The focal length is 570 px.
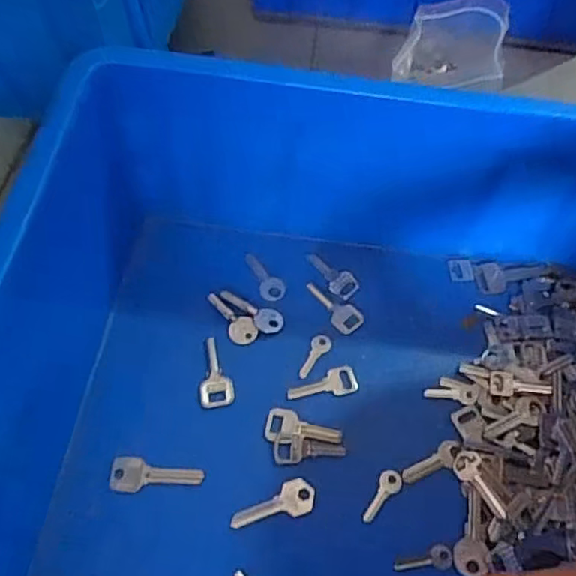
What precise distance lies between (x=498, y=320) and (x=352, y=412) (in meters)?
0.142

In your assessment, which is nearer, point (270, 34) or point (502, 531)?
point (502, 531)

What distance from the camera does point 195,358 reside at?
0.419 metres

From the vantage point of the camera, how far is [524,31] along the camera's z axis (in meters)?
0.623

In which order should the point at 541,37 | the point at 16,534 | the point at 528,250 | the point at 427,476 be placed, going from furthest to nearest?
the point at 541,37
the point at 528,250
the point at 427,476
the point at 16,534

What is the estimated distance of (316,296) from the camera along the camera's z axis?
1.482 feet

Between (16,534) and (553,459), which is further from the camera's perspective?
(553,459)

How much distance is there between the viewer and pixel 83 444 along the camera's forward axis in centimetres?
38.0

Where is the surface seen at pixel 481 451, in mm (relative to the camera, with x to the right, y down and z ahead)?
(135, 114, 392)

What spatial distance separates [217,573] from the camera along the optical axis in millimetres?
351

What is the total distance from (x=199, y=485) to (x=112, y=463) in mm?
60

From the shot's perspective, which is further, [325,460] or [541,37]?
[541,37]

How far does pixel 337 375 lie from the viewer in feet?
1.371

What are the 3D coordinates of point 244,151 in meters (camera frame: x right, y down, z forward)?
(-0.031, -0.098, 0.408)

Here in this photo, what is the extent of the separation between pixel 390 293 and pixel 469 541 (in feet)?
0.614

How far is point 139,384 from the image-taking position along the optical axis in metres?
0.403

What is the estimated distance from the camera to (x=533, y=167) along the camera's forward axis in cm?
38.6

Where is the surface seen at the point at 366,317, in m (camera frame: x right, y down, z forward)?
(0.062, 0.023, 0.444)

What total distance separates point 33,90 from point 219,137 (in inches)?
8.58

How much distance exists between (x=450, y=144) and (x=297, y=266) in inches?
6.08

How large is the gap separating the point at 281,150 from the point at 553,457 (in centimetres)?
28.6

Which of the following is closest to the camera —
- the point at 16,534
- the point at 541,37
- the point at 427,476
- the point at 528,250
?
the point at 16,534

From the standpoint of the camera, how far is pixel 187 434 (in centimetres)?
39.1
